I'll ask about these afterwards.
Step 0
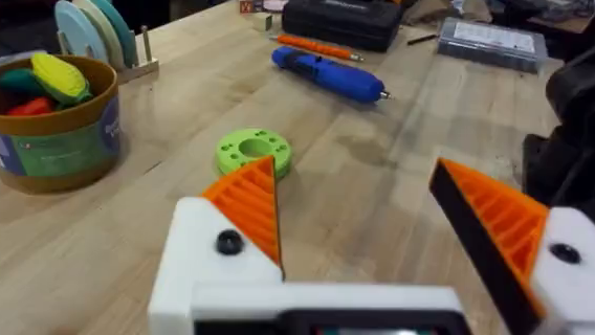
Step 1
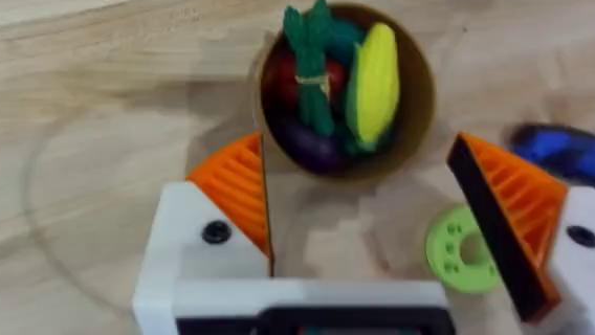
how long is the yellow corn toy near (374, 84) 10.4 centimeters
